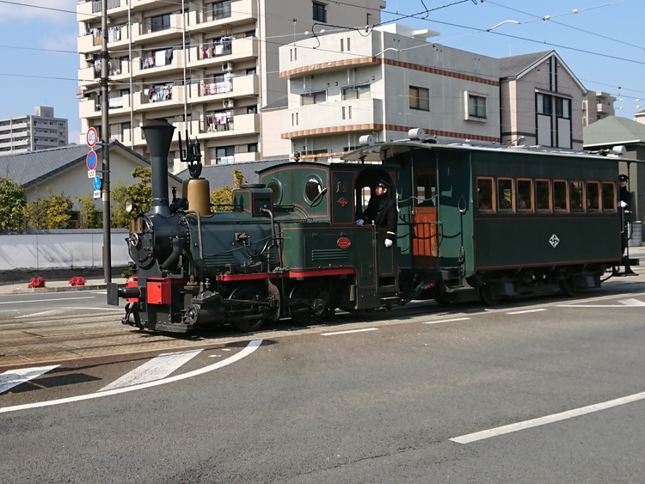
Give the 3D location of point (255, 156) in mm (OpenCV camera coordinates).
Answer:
(-4295, -5541, 47594)

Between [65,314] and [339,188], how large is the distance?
6.81m

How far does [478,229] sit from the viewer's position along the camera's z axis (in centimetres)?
1505

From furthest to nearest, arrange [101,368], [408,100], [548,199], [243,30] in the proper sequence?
[243,30] > [408,100] > [548,199] > [101,368]

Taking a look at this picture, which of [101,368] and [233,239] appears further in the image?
[233,239]

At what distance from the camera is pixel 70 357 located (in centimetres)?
976

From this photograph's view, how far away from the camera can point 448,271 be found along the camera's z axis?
14.8 metres

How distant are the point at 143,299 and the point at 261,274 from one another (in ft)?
6.44

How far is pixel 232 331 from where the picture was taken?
41.0ft

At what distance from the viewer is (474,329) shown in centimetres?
1229

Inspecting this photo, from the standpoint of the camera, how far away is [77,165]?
32656 millimetres

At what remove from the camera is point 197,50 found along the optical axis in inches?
1937

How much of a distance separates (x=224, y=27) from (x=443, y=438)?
4557cm

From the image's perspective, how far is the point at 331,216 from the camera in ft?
42.4

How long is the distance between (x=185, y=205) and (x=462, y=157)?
6004 mm

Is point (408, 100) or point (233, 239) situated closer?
point (233, 239)

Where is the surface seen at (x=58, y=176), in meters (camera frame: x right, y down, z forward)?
(-11.44, -2.83, 31.95)

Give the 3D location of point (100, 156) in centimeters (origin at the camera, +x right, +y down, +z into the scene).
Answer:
(-972, -376, 3228)

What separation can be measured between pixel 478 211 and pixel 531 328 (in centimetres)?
347

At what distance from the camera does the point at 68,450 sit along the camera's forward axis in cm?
589

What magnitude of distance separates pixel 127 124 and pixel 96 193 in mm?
32093

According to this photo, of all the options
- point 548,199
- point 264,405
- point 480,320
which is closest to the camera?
point 264,405

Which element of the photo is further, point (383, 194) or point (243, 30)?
point (243, 30)
